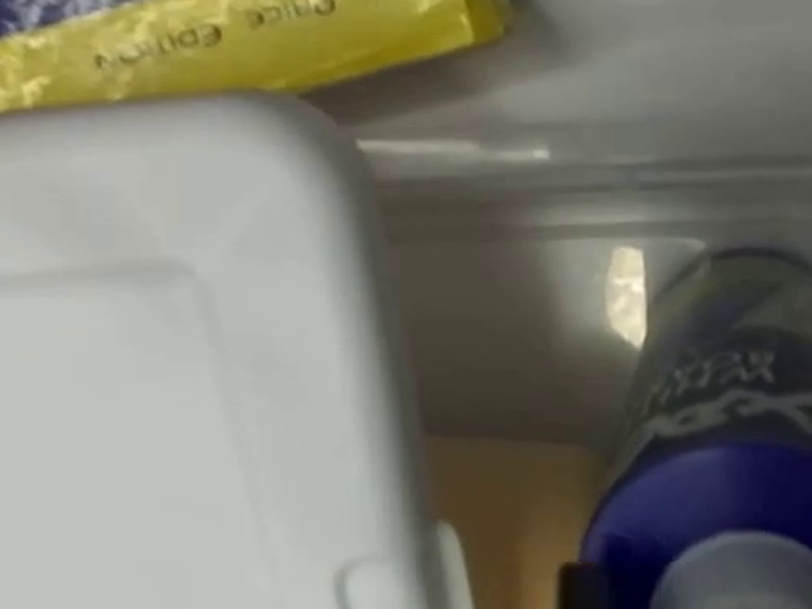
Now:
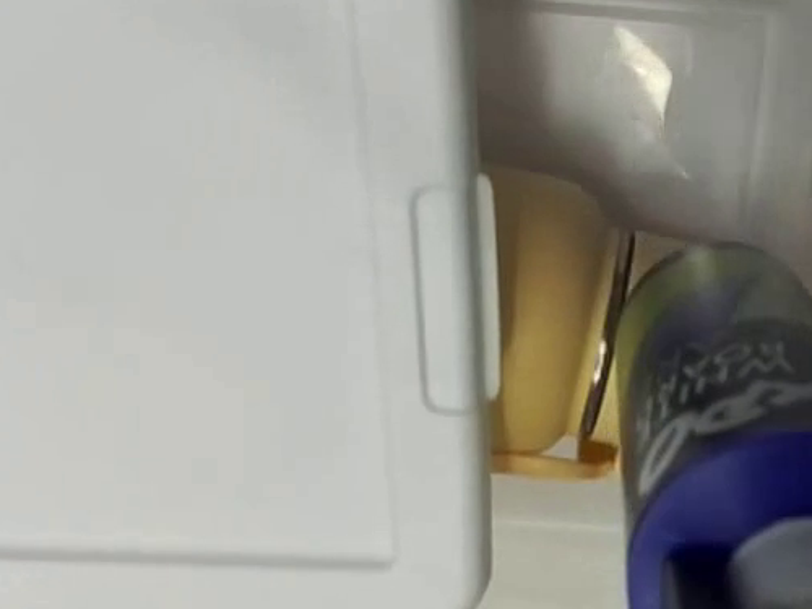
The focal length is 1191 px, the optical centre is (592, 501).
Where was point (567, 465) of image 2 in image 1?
out of view
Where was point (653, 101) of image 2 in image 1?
hidden
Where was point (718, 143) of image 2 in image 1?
hidden
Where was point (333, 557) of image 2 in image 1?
out of view
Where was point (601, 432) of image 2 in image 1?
out of view
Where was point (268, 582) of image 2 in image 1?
out of view
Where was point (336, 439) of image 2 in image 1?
out of view
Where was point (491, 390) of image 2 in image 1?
out of view
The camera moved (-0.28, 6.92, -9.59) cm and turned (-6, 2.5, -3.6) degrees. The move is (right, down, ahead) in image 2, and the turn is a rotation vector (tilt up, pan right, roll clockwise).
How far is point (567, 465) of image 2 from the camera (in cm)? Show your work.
Match in image 1: out of view, so can't triangulate
Depth ≈ 36.7 cm
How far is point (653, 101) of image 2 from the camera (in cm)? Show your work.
Match in image 1: hidden, so can't triangulate
Depth ≈ 39.7 cm
